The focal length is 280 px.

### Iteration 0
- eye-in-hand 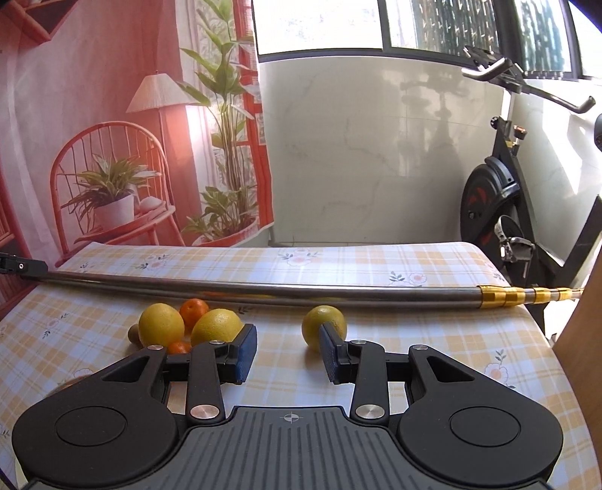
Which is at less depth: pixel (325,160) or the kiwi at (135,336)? the kiwi at (135,336)

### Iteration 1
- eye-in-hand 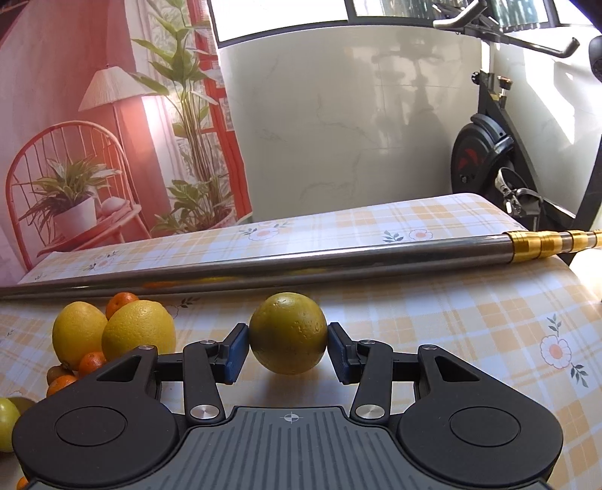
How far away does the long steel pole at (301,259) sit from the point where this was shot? about 23.1 cm
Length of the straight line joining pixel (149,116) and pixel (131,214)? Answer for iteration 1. about 33.2 cm
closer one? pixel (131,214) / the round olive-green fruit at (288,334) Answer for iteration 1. the round olive-green fruit at (288,334)
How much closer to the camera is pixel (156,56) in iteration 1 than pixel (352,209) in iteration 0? 72.6 cm
